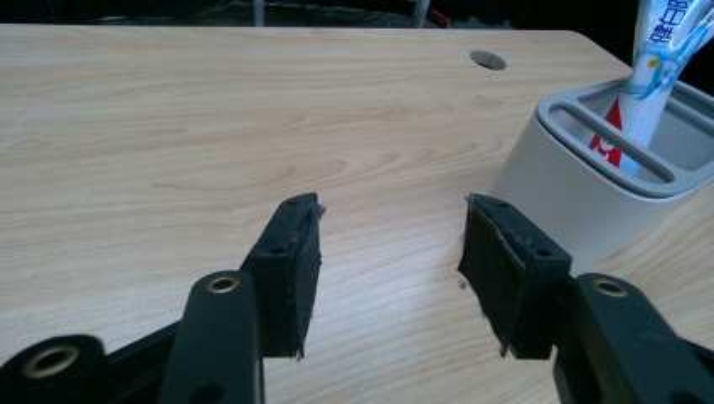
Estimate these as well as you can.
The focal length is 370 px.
Of point 305,98 and the holder near 571,202, the shallower in depth is the holder near 571,202.
Taking depth into account, point 516,288 and the holder near 571,202 are 132 millimeters apart.
Between point 280,379 and point 672,103, the more distant from the lens is point 672,103.
From the viewpoint of this photo, point 379,330 is 216 millimeters away.
Measured from the camera, the tube near 666,51 is 194 millimeters away.
From the look of it, point 516,288 is 74 millimeters from the camera.
The direct distance between the tube near 666,51 and point 672,103 works out to 46 millimeters.
The camera is separated from point 477,349 by 219 millimeters.
